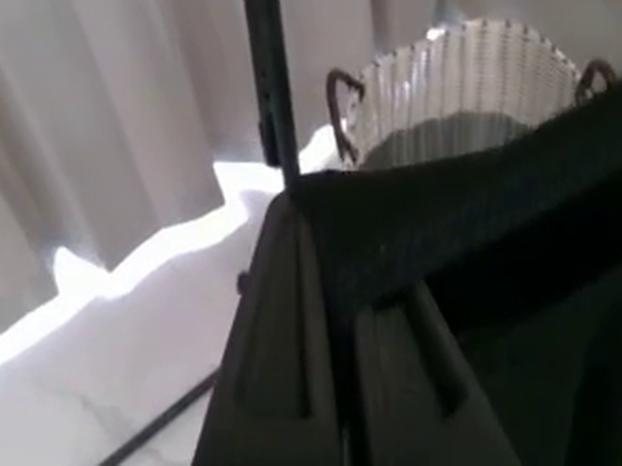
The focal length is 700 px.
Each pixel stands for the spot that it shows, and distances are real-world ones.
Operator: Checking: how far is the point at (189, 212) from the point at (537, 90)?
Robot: I'd say 28.3 inches.
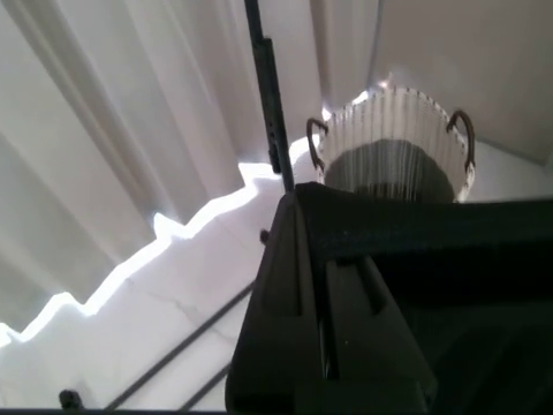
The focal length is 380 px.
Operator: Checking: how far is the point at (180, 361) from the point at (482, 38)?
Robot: I'd say 56.4 inches.
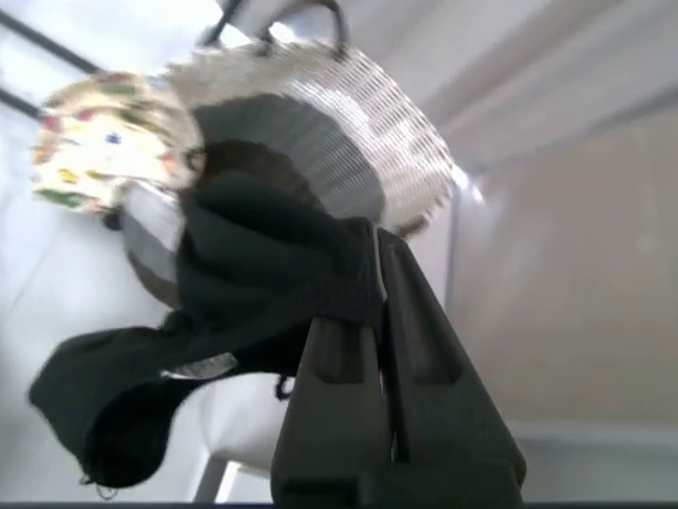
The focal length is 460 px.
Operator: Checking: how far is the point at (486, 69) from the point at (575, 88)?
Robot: I'd say 9.4 inches.
